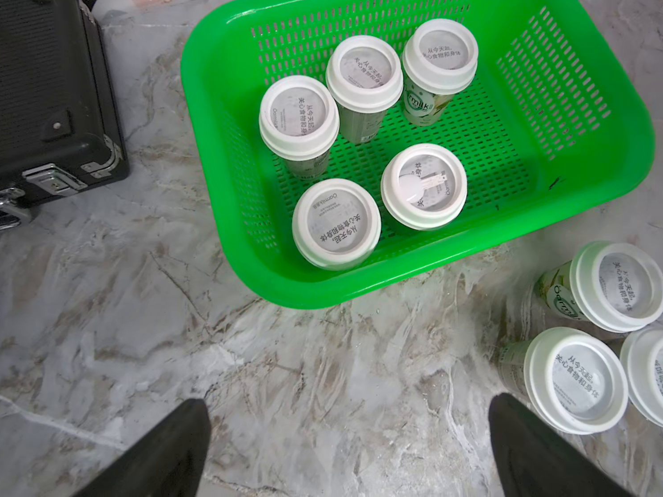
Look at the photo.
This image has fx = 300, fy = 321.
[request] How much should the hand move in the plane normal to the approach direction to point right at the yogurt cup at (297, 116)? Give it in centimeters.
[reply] Move the gripper 4.2 centimeters left and 6.0 centimeters up.
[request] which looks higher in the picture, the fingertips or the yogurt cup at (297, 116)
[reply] The yogurt cup at (297, 116) is higher in the picture.
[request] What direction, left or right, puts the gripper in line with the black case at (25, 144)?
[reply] Going by the photo, left.
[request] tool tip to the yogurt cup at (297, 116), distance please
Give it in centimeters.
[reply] My estimate: 22.0 centimeters.
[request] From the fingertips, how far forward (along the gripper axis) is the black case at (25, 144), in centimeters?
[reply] The black case at (25, 144): 20.2 centimeters.
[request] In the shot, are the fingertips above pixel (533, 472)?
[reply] Yes.
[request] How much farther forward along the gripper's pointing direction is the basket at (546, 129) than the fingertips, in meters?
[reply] Roughly 0.277 meters.
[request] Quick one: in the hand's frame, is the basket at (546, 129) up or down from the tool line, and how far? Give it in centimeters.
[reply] The gripper's vertical error to the basket at (546, 129), expressed in its own frame, is 4.1 centimeters up.
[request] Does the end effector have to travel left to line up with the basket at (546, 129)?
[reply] No
